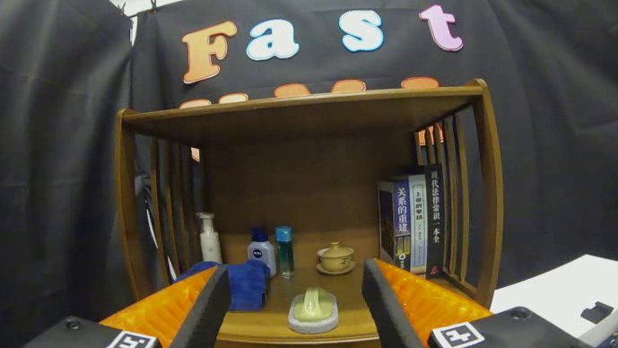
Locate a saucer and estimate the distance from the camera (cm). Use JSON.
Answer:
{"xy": [335, 271], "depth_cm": 65.4}

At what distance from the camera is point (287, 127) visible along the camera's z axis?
53.0 centimetres

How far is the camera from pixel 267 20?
3.922 ft

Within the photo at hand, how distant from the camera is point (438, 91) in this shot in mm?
369

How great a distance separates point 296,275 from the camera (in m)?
0.672

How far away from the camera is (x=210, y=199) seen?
743 millimetres

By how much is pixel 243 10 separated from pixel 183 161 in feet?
3.548

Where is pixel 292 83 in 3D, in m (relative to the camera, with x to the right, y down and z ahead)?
(-0.068, -0.442, 1.183)

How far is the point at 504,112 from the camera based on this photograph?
112.2 cm

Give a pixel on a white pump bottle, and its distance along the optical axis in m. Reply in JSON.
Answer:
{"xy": [208, 239], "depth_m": 0.647}

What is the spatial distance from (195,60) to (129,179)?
1.055m

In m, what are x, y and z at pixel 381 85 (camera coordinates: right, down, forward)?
(0.321, -0.432, 1.173)

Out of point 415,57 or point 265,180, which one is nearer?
point 265,180

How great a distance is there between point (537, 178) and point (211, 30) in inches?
72.01

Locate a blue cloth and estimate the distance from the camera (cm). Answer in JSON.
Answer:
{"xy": [242, 282], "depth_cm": 50.5}

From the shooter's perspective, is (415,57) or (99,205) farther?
(415,57)

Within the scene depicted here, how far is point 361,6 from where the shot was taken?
1.188m

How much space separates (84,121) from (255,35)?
2.908ft

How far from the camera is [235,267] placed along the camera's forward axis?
0.586 m

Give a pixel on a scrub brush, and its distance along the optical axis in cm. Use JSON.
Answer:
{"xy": [314, 310], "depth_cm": 41.2}

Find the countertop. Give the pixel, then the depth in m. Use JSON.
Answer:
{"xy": [270, 323], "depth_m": 0.431}

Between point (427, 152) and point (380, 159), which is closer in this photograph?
point (427, 152)
